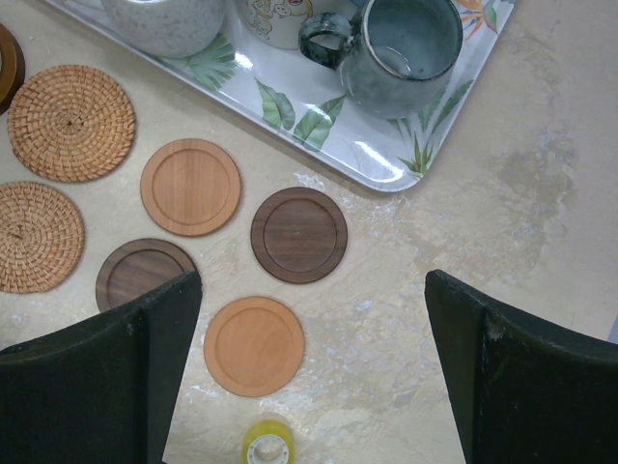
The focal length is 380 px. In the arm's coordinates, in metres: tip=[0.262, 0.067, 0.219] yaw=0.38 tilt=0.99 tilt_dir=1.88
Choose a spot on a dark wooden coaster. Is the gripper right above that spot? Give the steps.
Dark wooden coaster: pixel (299, 229)
Spot straight below the gripper: (290, 273)
Gap right in the image ≈ 0.009 m
Gap up in the image ≈ 0.041 m
Image right, in the arm's axes = (cos(yaw), sin(yaw)) = (cos(0.38), sin(0.38)) = (0.929, 0.371)
Image up, in the arm's axes = (-sin(yaw), cos(yaw)) = (-0.371, 0.929)
Move = gap right × image right + gap up × image up = 0.009 × (0.929, 0.371) + 0.041 × (-0.371, 0.929) = (-0.007, 0.041) m
Goal = tip + move = (0.262, 0.067) + (-0.007, 0.041) = (0.255, 0.108) m
Distance to move = √((-0.007)² + 0.041²) = 0.042 m
Lined up (within 0.02 m)? 0.042 ≥ 0.02, so no
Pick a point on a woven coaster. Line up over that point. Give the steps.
Woven coaster: pixel (71, 116)
Spot straight below the gripper: (290, 273)
Gap right in the image ≈ -0.197 m
Gap up in the image ≈ 0.140 m
Image right, in the arm's axes = (cos(yaw), sin(yaw)) = (cos(0.38), sin(0.38)) = (0.929, 0.371)
Image up, in the arm's axes = (-sin(yaw), cos(yaw)) = (-0.371, 0.929)
Move = gap right × image right + gap up × image up = -0.197 × (0.929, 0.371) + 0.140 × (-0.371, 0.929) = (-0.235, 0.057) m
Goal = tip + move = (0.262, 0.067) + (-0.235, 0.057) = (0.027, 0.124) m
Distance to move = √((-0.235)² + 0.057²) = 0.242 m
Lined up before the move (within 0.02 m)? 0.242 ≥ 0.02, so no
